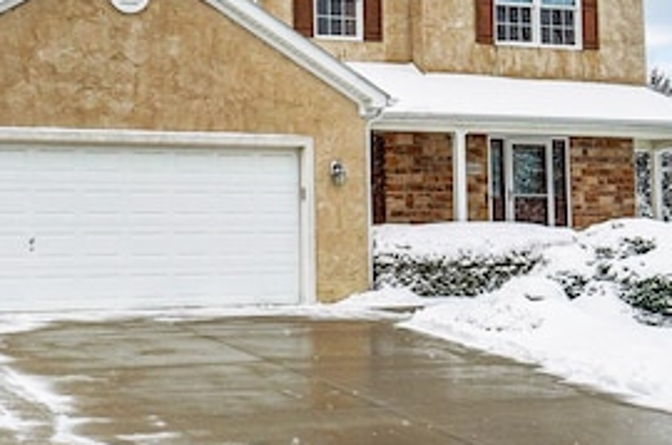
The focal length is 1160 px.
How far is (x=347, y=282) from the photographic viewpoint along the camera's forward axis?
52.1 feet

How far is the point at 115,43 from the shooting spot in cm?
1437

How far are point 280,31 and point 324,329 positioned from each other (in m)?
4.50

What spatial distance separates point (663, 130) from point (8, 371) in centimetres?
1322

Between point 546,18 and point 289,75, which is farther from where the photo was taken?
point 546,18

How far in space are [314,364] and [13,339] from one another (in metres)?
3.19

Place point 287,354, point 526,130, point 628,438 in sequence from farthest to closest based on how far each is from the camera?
point 526,130 > point 287,354 > point 628,438

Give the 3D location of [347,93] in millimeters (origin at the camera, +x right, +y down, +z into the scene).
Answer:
(151, -1777, 15876)

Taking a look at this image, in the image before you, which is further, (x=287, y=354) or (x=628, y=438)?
(x=287, y=354)

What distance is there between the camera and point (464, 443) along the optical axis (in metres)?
7.28

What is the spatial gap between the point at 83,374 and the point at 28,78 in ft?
18.4

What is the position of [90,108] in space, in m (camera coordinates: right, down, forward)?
(-3.04, -1.41, 14.20)

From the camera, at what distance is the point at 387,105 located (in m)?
16.0

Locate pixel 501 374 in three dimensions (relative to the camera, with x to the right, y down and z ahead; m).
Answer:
(1.37, 1.26, 9.94)

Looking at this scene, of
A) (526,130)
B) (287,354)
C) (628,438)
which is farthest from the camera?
(526,130)

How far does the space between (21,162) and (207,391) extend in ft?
20.6

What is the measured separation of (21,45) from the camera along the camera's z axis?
1384cm

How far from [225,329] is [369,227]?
4026mm

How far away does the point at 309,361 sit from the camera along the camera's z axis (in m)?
10.4

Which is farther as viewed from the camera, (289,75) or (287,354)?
(289,75)

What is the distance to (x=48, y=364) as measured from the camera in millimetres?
9852

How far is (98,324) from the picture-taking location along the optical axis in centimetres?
1283

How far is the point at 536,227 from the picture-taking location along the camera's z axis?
18.7m
